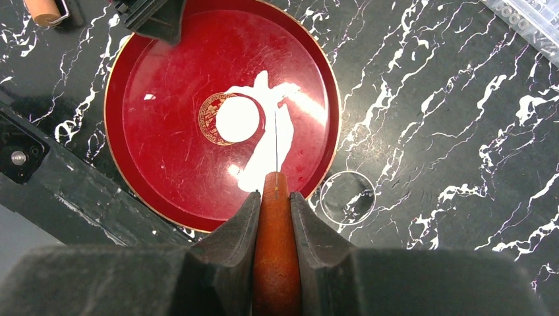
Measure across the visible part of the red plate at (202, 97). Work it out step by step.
True span ≈ 31.1 cm
Edges: (109, 147), (331, 69)
Span in the image = √((331 - 109)² + (147 - 69)²) = 235 px
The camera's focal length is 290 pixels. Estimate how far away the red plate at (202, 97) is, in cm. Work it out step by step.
Depth = focal length × true span / span in the image = 290 × 31.1 / 235 = 38.4 cm
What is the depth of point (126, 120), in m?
0.386
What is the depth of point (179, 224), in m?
0.389
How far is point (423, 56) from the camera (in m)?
0.369
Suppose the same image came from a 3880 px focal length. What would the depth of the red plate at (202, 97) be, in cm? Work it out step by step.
Depth = focal length × true span / span in the image = 3880 × 31.1 / 235 = 513.5 cm
